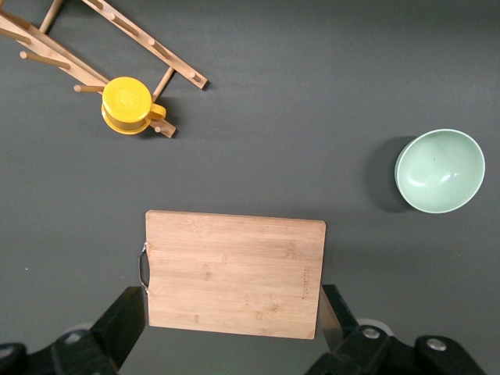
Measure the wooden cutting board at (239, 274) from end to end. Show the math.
Real size ≈ 32.3 cm
Endpoints: (150, 269), (319, 280)
Size in the image = √((319 − 150)² + (280 − 269)²) = 169 px
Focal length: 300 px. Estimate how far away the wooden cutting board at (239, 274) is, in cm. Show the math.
Distance = focal length × real size / size in the image = 300 × 32.3 / 169 = 57.3 cm
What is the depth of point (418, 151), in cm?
51.4
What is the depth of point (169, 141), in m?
0.55
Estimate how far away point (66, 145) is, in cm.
55.7
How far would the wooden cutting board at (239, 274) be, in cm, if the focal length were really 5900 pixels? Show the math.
Distance = focal length × real size / size in the image = 5900 × 32.3 / 169 = 1127.6 cm
